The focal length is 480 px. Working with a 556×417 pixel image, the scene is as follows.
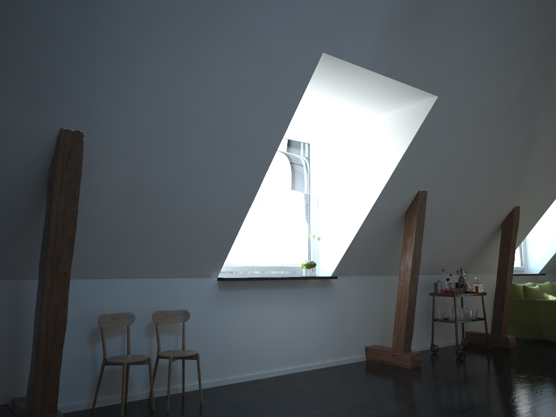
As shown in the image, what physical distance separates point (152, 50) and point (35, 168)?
3.34 ft

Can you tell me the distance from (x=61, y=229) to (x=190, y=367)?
1.81m

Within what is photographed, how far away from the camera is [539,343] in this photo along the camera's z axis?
263 inches

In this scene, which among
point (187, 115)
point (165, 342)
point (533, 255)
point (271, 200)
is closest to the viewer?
point (187, 115)

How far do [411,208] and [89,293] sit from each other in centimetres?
329

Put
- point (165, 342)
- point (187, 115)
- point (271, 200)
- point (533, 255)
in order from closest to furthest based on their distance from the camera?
point (187, 115) → point (165, 342) → point (533, 255) → point (271, 200)

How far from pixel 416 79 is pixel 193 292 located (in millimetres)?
2659

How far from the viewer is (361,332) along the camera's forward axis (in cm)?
548

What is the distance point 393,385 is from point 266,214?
17056 millimetres

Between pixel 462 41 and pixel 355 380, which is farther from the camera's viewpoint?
pixel 355 380

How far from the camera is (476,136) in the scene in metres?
5.03

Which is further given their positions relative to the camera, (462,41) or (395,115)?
(395,115)

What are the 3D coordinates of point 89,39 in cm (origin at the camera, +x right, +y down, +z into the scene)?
(-105, -94, 268)

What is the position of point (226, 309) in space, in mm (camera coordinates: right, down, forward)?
(-469, 925, 4399)

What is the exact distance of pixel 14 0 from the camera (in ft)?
7.88

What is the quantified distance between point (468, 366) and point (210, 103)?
394cm

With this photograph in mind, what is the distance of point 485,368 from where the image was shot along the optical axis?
16.4 feet

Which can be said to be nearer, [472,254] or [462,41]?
[462,41]

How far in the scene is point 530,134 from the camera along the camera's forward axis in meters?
5.53

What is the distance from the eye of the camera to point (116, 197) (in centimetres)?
336

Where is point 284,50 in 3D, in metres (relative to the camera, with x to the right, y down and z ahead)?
(0.04, -1.09, 3.31)

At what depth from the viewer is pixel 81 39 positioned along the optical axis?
8.71 feet

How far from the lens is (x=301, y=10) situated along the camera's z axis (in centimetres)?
319
